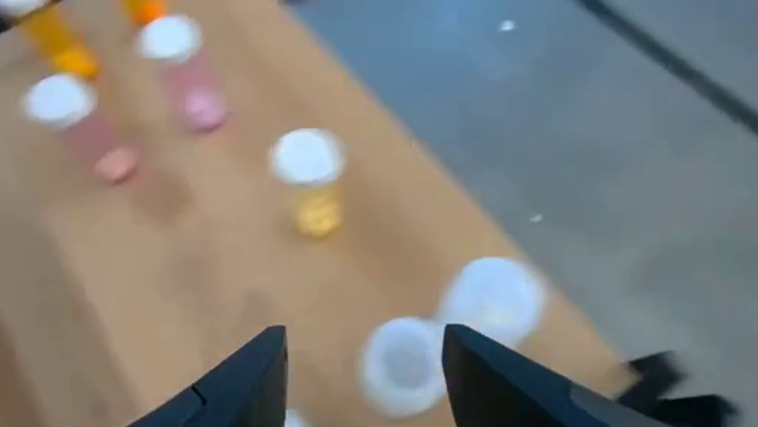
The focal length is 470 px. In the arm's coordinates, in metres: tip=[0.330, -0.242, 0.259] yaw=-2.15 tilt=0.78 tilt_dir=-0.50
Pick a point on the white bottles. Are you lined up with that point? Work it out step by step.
White bottles: at (403, 362)
Where the gripper would land if lowered vertically: (372, 388)
Error right in the picture ≈ 0.012 m
Error up in the picture ≈ 0.008 m
Picture right, in the arm's axes = (cos(yaw), sin(yaw)) = (cos(-2.15), sin(-2.15)) = (-0.547, -0.837)
Picture up, in the arm's axes = (-sin(yaw), cos(yaw)) = (0.837, -0.547)
Move = error right × picture right + error up × picture up = 0.012 × (-0.547, -0.837) + 0.008 × (0.837, -0.547) = (0.000, -0.014) m
Goal = tip + move = (0.330, -0.242) + (0.000, -0.014) = (0.330, -0.256) m
Length of the move = √(0.000² + (-0.014)²) = 0.014 m
Lined up (within 0.02 m)? 0.014 < 0.02, so yes
